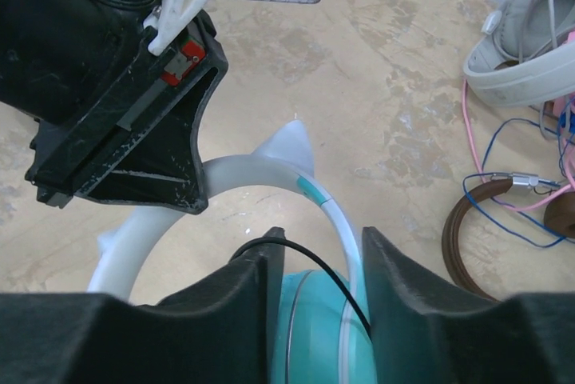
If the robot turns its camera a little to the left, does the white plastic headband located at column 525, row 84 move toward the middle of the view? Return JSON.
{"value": "no"}

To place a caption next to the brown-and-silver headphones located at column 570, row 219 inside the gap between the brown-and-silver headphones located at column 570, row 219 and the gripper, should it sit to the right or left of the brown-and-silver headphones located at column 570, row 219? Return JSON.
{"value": "left"}

